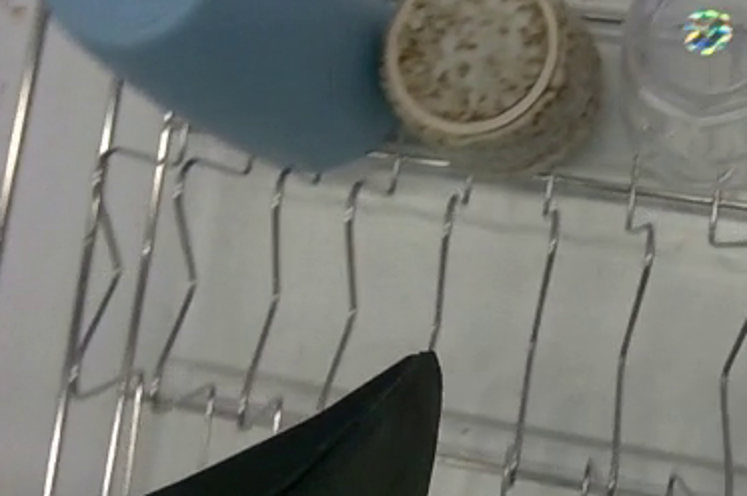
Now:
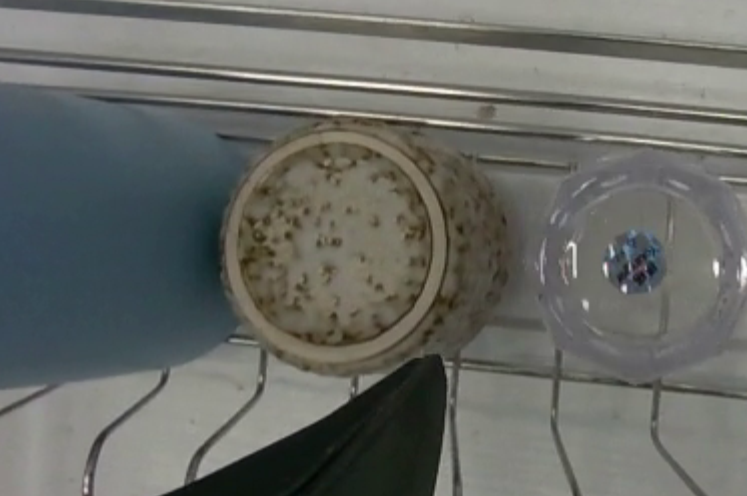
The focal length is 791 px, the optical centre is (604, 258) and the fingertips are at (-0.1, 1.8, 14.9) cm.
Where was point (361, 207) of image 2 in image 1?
[494, 20]
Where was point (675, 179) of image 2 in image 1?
out of view
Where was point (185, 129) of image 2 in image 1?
out of view
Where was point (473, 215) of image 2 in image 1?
[579, 36]
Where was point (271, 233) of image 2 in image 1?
[422, 38]
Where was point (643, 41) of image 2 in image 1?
out of view
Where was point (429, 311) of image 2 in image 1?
[541, 96]
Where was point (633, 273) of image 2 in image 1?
[705, 38]
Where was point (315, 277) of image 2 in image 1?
[453, 72]
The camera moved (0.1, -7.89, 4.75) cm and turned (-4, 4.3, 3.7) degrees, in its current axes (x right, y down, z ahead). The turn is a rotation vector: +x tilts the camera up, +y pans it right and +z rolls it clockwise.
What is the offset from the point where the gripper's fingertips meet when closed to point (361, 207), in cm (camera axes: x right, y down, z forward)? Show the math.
In image 1: (494, 20)
Lens distortion: small
With the camera's turn undone = (494, 20) rotated by (4, -4.3, -3.7) degrees = (412, -36)
Shift in y = -36 - 207 = -243 px
Pixels from centre = -36 - 258 = -294 px
Depth = (focal length * move down - pixels from centre * move ahead) / shift = (791 * (-7.89) - (-294) * 4.75) / (-243) = (-6240.99 - (-1396.5)) / (-243) = -4844.49 / (-243) = 19.9 cm
Right of the camera = (x - centre x) * depth / focal length = (361 - 604) * 19.9 / 791 = -6.1 cm
Down from the camera = (y - centre y) * depth / focal length = (207 - 258) * 19.9 / 791 = -1.3 cm
From the fingertips = (right, down, depth) - fingertips = (-6.1, -1.3, 19.9) - (-0.1, 1.8, 14.9) = (-6.0, -3.1, 5.0) cm
Between the fingers? no
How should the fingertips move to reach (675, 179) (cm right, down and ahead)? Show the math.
In image 1: out of view, so can't triangulate
Estimated depth ≈ 16.1 cm
Right of the camera = (x - centre x) * depth / focal length = (675 - 604) * 16.1 / 791 = 1.4 cm
Down from the camera = (y - centre y) * depth / focal length = (179 - 258) * 16.1 / 791 = -1.6 cm
From the fingertips = (right, down, depth) - fingertips = (1.4, -1.6, 16.1) - (-0.1, 1.8, 14.9) = (1.5, -3.4, 1.2) cm
Between the fingers? no
